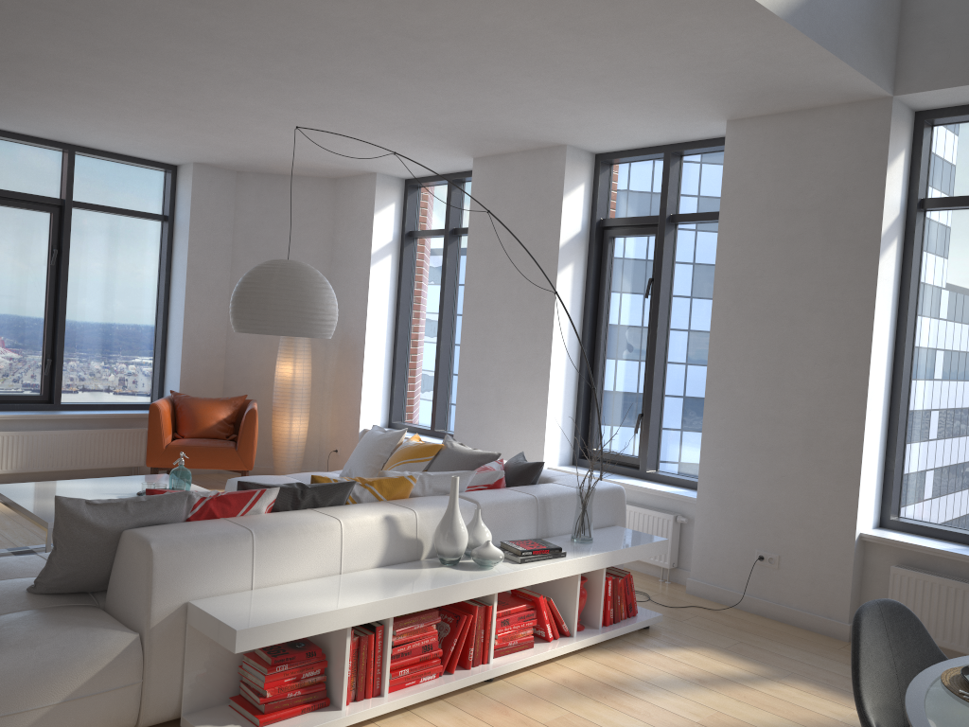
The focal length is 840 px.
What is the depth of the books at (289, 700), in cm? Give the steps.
Edges: (239, 694), (326, 695)
Real span ≈ 33.0 cm
Apparent span = √((326 - 239)² + (695 - 694)²) = 87 px
Distance from the camera = focal length · real span / apparent span = 840 · 33.0 / 87 = 318.6 cm
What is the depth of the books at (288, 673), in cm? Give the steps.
Edges: (238, 671), (324, 671)
Real span ≈ 32.7 cm
Apparent span = 324 - 238 = 86 px
Distance from the camera = focal length · real span / apparent span = 840 · 32.7 / 86 = 319.4 cm
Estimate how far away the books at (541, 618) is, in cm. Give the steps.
Edges: (519, 588), (551, 641)
Real span ≈ 30.0 cm
Apparent span = √((551 - 519)² + (641 - 588)²) = 62 px
Distance from the camera = focal length · real span / apparent span = 840 · 30.0 / 62 = 406.5 cm
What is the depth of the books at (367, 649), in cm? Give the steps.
Edges: (363, 626), (365, 698)
Real span ≈ 28.9 cm
Apparent span = √((365 - 363)² + (698 - 626)²) = 72 px
Distance from the camera = focal length · real span / apparent span = 840 · 28.9 / 72 = 337.2 cm
